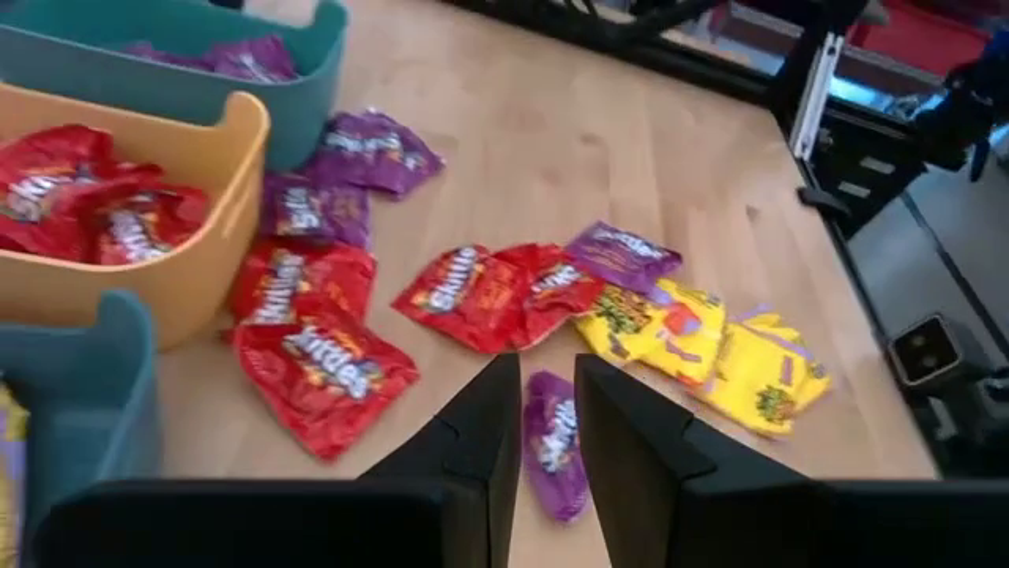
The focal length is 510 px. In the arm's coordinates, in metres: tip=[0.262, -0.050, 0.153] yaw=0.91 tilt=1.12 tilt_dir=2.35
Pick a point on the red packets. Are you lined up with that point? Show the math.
Red packets: pixel (472, 295)
Going straight down, the gripper lands: below the picture
Error right in the picture ≈ 0.004 m
Error up in the picture ≈ 0.151 m
Picture right, in the arm's axes = (cos(yaw), sin(yaw)) = (cos(0.91), sin(0.91)) = (0.614, 0.790)
Picture up, in the arm's axes = (-sin(yaw), cos(yaw)) = (-0.790, 0.614)
Move = error right × picture right + error up × picture up = 0.004 × (0.614, 0.790) + 0.151 × (-0.790, 0.614) = (-0.117, 0.096) m
Target = tip + move = (0.262, -0.050) + (-0.117, 0.096) = (0.145, 0.046) m
Distance to move = √((-0.117)² + 0.096²) = 0.151 m
Lined up (within 0.02 m)? 0.151 ≥ 0.02, so no
